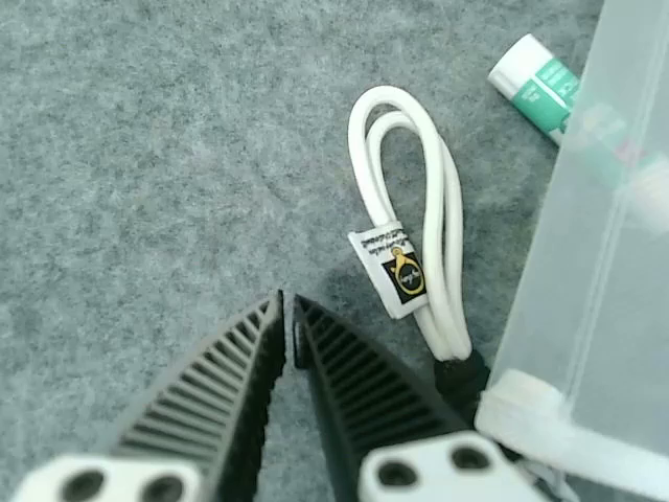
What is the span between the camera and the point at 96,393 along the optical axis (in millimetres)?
166

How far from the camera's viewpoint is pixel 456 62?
7.91 inches

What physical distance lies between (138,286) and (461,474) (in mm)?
140

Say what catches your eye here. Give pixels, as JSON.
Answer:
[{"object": "green-capped tube", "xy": [533, 78]}, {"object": "looped white cord", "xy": [444, 252]}]

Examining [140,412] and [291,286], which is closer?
[140,412]

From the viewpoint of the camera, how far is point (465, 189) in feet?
0.633

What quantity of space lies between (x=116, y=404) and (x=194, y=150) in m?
0.098

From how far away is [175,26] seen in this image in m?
0.198

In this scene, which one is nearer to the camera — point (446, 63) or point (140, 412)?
point (140, 412)

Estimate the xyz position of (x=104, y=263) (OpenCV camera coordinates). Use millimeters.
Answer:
(-85, 2, 176)

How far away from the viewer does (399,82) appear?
19.7 centimetres

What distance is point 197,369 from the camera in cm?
10.1

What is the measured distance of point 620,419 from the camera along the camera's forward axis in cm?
13.7

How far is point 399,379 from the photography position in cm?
9.6

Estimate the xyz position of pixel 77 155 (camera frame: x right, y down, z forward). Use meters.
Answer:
(-0.099, -0.040, 0.184)

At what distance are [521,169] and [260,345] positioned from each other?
13.8 centimetres

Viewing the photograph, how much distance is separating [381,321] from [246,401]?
0.092 metres
